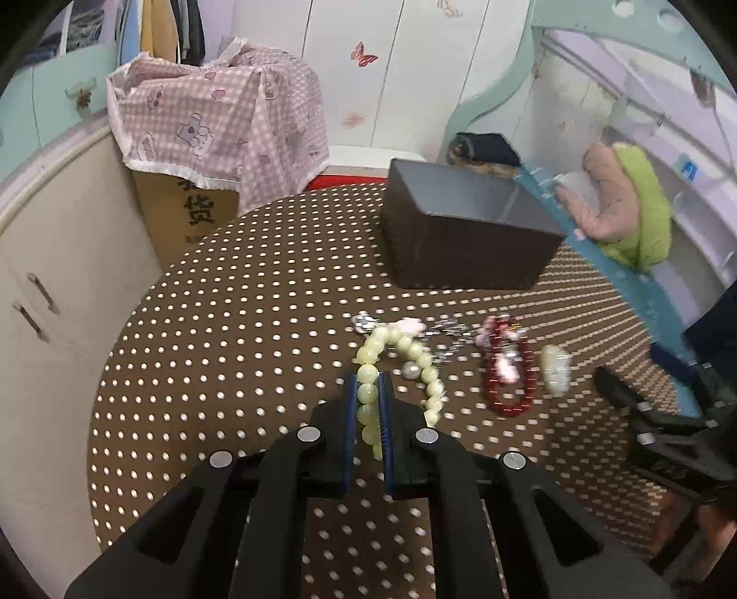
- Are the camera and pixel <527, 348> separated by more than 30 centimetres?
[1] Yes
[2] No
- 2
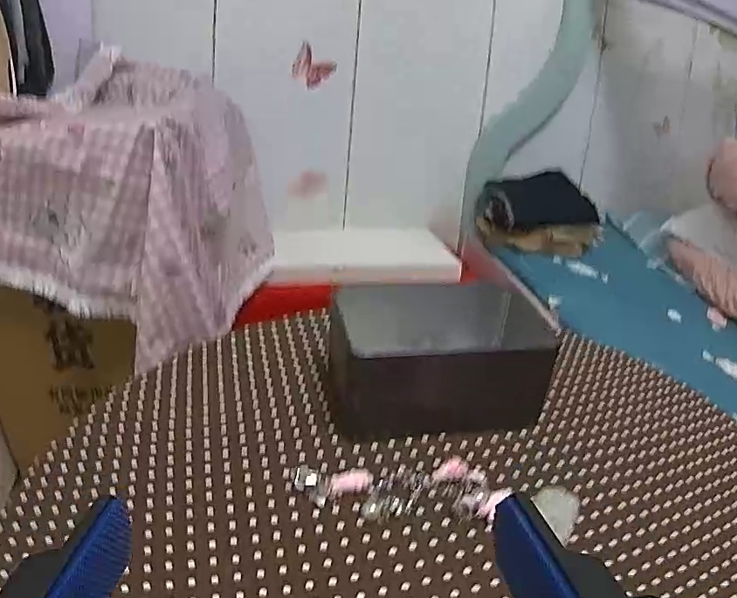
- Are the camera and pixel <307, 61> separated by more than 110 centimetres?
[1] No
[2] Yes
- 2
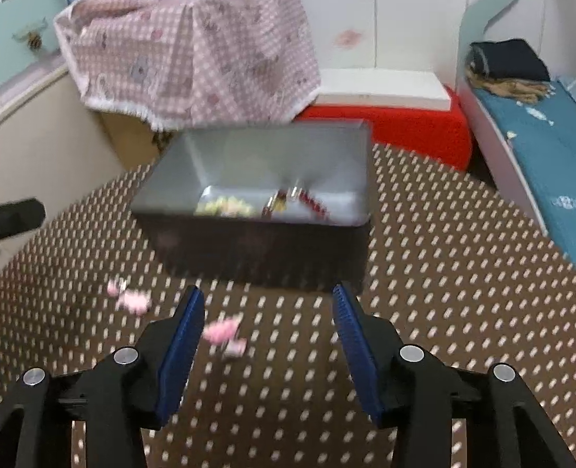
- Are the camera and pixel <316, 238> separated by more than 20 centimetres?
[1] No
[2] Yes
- 1
